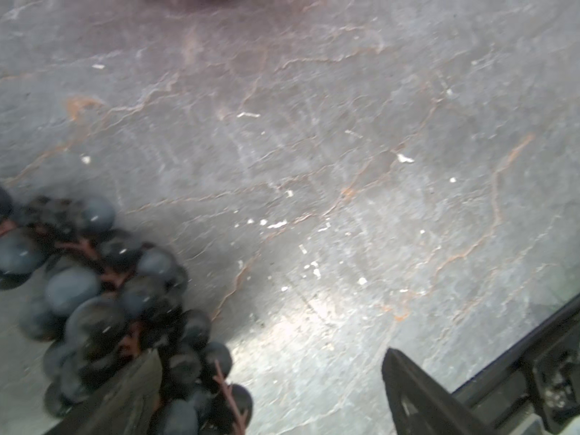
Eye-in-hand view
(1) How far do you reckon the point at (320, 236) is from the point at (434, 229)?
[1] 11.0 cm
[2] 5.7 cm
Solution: 1
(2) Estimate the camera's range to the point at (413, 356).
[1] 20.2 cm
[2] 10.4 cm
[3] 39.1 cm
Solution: 1
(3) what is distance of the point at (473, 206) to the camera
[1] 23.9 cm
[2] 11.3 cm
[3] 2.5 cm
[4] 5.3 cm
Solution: 1
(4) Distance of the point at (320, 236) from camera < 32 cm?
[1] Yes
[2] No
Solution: 1
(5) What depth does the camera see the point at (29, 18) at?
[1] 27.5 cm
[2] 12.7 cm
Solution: 2
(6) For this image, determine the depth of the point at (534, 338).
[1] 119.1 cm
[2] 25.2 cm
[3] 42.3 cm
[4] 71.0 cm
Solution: 2
